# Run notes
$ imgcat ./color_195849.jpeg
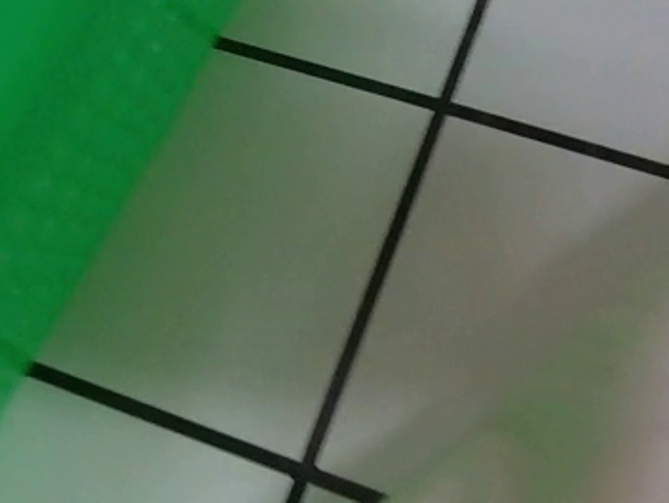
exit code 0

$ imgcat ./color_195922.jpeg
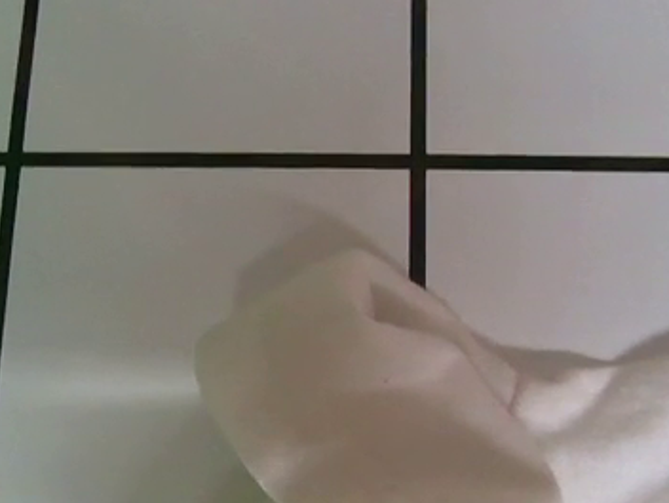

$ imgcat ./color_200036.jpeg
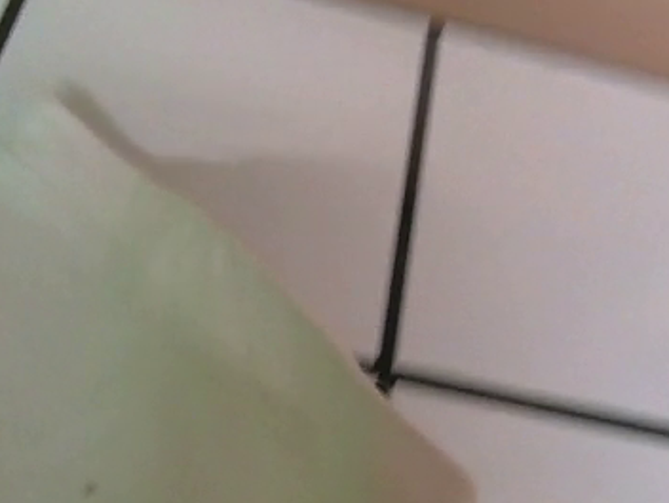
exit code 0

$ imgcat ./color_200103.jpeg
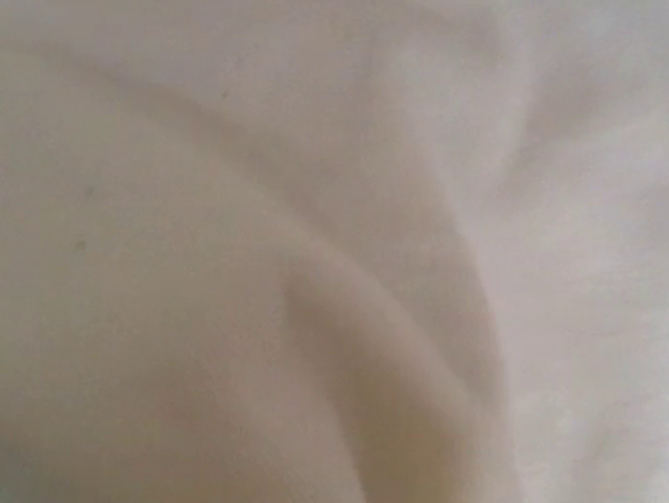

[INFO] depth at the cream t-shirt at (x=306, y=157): 9.9 centimetres
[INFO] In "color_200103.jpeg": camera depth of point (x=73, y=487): 9.6 centimetres
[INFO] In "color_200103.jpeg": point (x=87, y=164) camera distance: 9.8 centimetres
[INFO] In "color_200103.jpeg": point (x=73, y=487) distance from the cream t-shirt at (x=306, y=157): 5.3 centimetres
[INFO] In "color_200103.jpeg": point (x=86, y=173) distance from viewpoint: 9.8 centimetres
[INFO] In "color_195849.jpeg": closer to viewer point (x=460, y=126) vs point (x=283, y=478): point (x=283, y=478)
